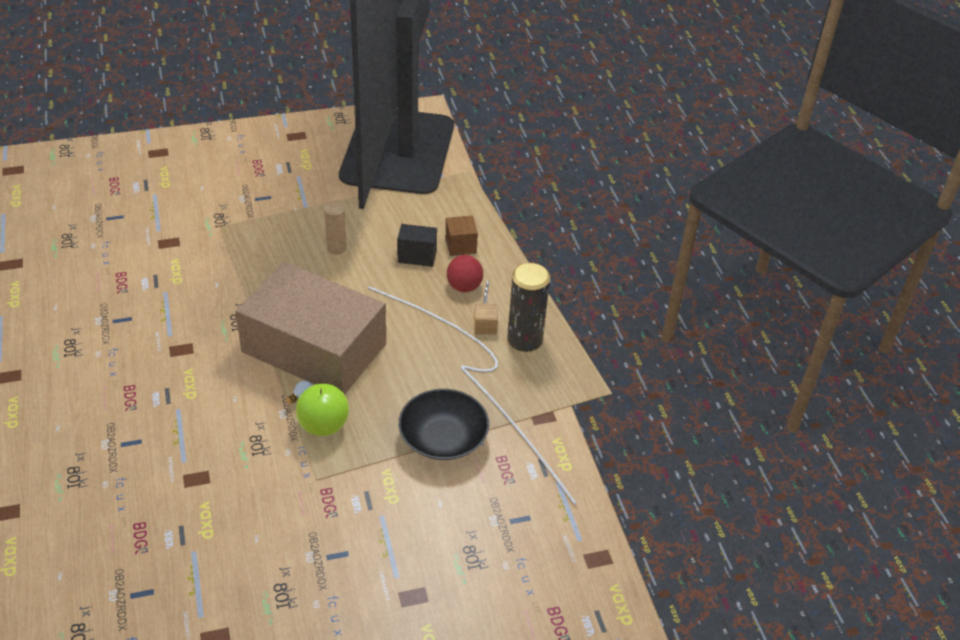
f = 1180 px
Operator: Checking: how far is point (11, 393) from my camera right now?
Robot: 1.62 m
Operator: Distance, point (818, 123) to the ball located at (465, 273)?
Robot: 2.16 m
Operator: What distance is the cylinder located at (335, 228) from the camera at?
Robot: 1.80 m
Operator: Work out how far the ball located at (465, 273) is from the camera's viewpoint.
Robot: 1.75 m
Operator: Say which is more distant from the camera: point (415, 424) or point (818, 123).
Robot: Point (818, 123)
Operator: depth check: point (775, 585) vs point (43, 436), which is farther
Robot: Point (775, 585)
